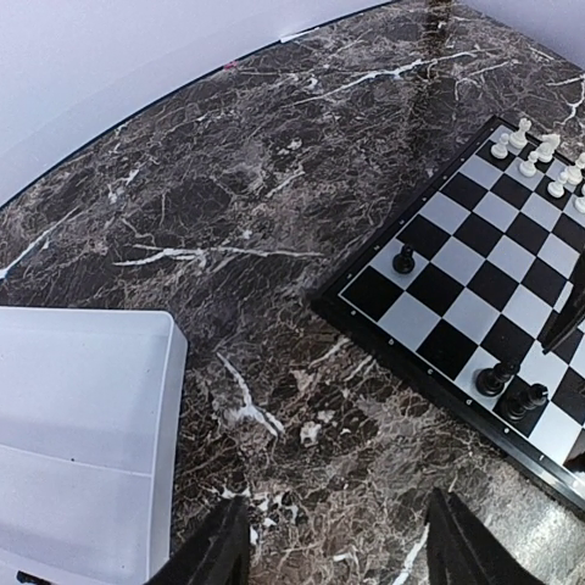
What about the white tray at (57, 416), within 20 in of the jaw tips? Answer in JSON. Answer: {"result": true}
